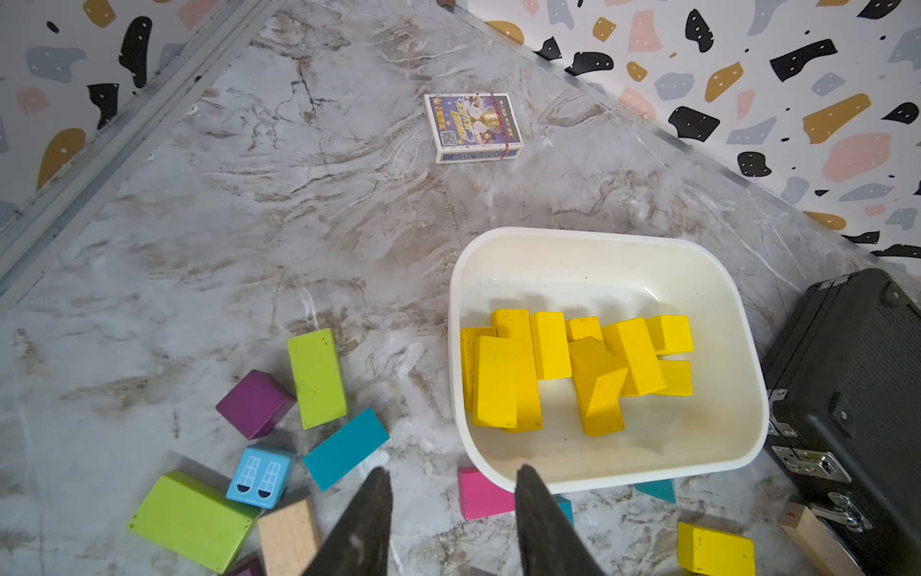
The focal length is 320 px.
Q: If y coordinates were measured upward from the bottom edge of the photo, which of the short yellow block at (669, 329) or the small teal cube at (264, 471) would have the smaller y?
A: the small teal cube
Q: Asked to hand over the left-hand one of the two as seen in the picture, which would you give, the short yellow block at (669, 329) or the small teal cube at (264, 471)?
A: the small teal cube
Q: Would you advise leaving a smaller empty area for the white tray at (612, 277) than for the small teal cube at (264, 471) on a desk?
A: no
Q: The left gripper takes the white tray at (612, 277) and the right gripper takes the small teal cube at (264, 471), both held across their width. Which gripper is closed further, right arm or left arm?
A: right arm
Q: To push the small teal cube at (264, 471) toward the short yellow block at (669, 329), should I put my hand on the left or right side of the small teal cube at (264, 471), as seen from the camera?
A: left
